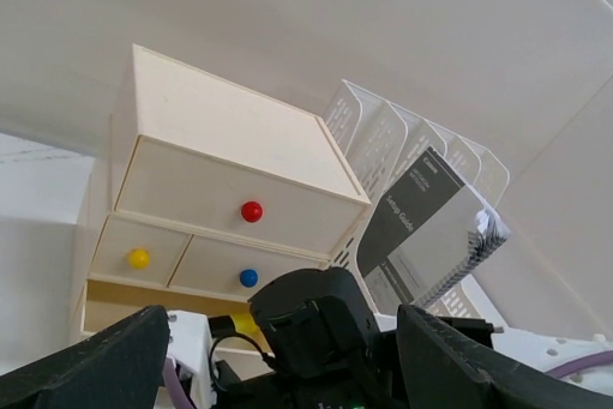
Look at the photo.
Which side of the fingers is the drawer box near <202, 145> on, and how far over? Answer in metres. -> It comes to 0.070 metres to the left.
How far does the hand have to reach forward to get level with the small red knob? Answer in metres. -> About 0.216 metres along the axis.
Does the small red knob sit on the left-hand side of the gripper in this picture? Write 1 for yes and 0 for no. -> 1
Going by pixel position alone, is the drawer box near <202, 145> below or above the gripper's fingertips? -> The drawer box near <202, 145> appears above the gripper's fingertips in the 2D image.
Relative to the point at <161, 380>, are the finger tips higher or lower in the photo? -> In the photo, the finger tips appear higher than the point at <161, 380>.
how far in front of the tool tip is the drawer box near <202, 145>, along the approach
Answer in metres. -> About 0.230 metres along the axis.
